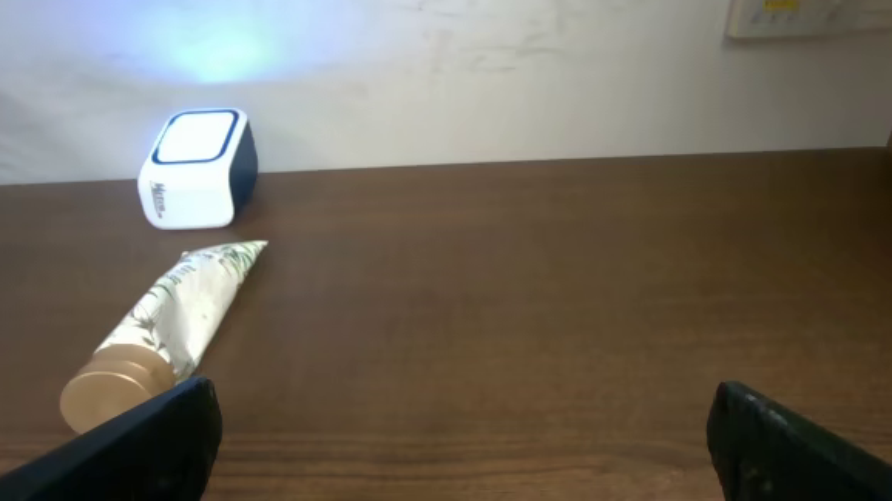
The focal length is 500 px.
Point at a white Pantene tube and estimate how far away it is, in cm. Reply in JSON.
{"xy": [148, 355], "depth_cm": 29.6}
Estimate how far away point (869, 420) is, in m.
0.289
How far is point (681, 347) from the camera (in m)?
0.344
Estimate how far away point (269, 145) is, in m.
0.617
